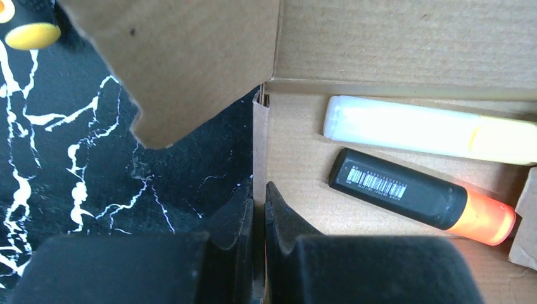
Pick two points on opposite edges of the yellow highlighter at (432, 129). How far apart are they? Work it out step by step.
Real size ≈ 2.4 cm
Edges: (429, 152), (435, 108)
Apparent size = √((435 - 429)² + (152 - 108)²) = 44 px
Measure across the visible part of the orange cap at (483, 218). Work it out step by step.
Real size ≈ 2.5 cm
Edges: (475, 239), (492, 199)
Apparent size = √((492 - 475)² + (239 - 199)²) = 43 px
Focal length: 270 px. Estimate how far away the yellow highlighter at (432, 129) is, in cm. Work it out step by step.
Distance = focal length × real size / apparent size = 270 × 2.4 / 44 = 14.7 cm
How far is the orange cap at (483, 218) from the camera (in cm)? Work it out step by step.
Distance = focal length × real size / apparent size = 270 × 2.5 / 43 = 15.7 cm
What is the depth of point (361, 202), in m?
0.162
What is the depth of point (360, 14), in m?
0.130
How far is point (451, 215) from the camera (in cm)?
14.8
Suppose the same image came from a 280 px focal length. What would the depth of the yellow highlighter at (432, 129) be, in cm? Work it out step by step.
Distance = focal length × real size / apparent size = 280 × 2.4 / 44 = 15.3 cm
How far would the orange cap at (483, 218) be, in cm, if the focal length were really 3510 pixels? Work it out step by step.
Distance = focal length × real size / apparent size = 3510 × 2.5 / 43 = 204.1 cm
